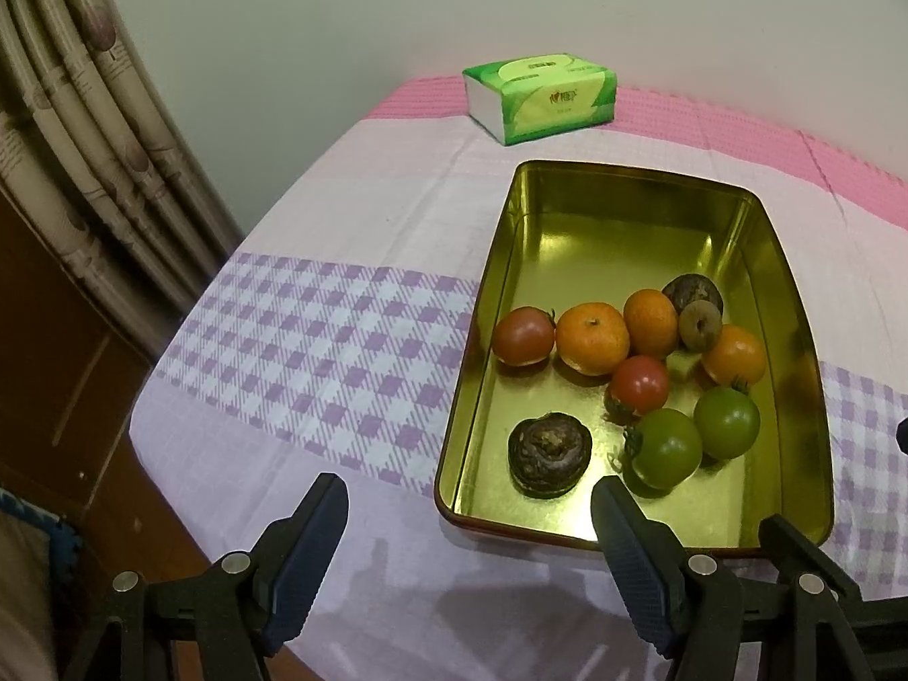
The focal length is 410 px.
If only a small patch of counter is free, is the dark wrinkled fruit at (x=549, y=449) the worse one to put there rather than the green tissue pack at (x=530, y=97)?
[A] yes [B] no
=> [B] no
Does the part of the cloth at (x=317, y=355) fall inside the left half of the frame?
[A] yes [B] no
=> [A] yes
